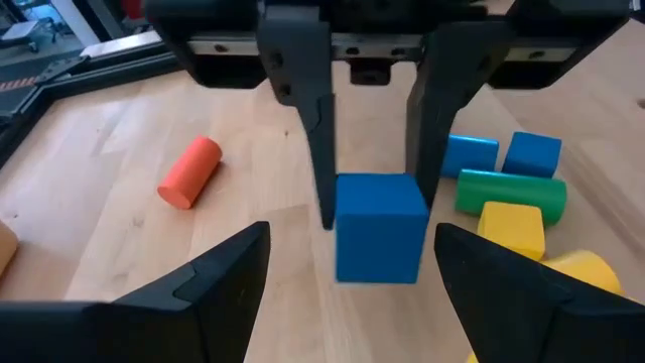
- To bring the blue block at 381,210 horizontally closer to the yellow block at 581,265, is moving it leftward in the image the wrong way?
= yes
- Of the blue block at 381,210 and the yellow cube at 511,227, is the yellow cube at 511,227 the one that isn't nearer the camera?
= yes
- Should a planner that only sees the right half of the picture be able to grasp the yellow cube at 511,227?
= yes
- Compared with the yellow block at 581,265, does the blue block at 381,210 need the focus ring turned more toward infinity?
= no
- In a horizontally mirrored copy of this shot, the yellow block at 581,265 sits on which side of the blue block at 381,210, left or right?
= left
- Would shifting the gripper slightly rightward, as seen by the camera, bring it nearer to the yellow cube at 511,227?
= yes
